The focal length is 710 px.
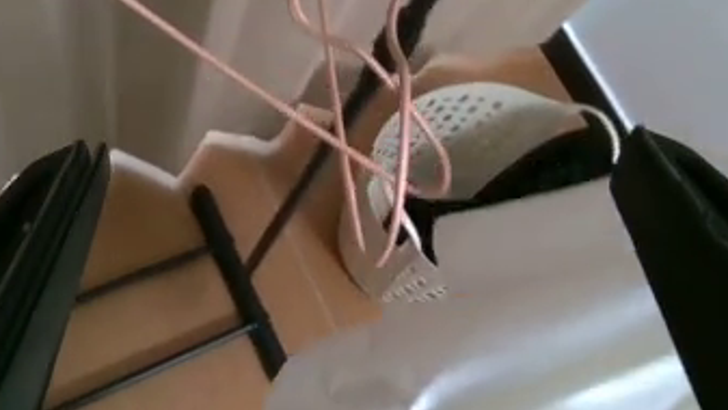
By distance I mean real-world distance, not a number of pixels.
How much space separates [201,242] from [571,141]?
0.69 meters

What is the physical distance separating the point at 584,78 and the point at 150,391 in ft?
4.00

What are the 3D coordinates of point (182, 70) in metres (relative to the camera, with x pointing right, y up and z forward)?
(-0.277, 0.207, 1.061)

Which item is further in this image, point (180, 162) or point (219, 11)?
point (180, 162)

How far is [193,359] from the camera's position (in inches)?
49.58

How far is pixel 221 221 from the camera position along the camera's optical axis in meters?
1.35

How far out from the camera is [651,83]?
62.93 inches

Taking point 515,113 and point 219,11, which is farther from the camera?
point 515,113

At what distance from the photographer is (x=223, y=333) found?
50.58 inches

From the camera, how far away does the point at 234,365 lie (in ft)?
4.20

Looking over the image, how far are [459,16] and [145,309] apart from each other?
0.82 metres

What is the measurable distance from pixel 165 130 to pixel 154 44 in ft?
0.84

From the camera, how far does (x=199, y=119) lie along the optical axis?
1.25 m

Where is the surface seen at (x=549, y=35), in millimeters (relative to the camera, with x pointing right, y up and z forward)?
(453, 417, 1767)

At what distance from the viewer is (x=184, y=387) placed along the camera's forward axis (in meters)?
1.24

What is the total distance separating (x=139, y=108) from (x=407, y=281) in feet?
1.78

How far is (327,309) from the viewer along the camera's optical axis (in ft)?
4.53

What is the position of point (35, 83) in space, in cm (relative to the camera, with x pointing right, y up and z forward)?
(-45.7, 17.0, 95.0)

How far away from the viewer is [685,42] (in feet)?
4.90

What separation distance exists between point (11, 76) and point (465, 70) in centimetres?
107.4
